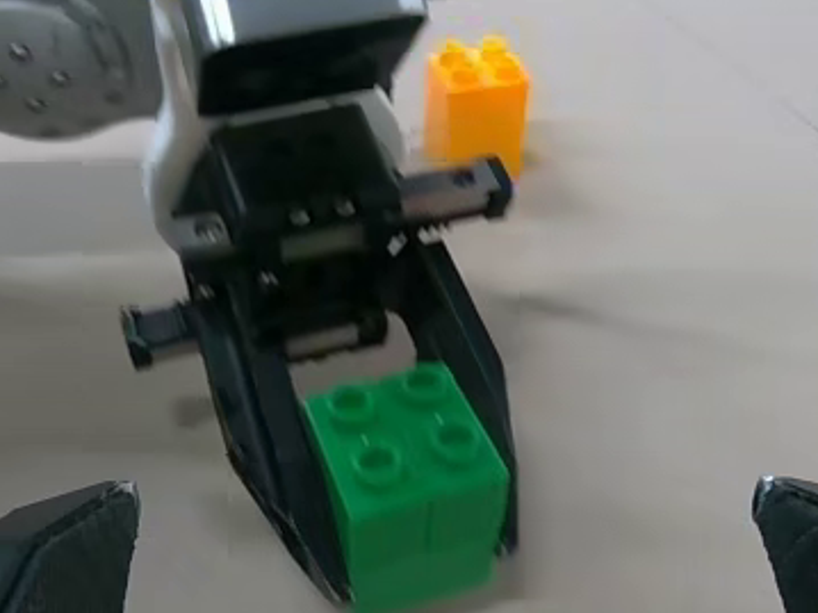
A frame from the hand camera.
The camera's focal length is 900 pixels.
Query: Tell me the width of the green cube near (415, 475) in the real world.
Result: about 3.2 cm
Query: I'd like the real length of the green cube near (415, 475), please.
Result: about 4.5 cm
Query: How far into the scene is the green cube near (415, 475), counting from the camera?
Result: about 16.4 cm
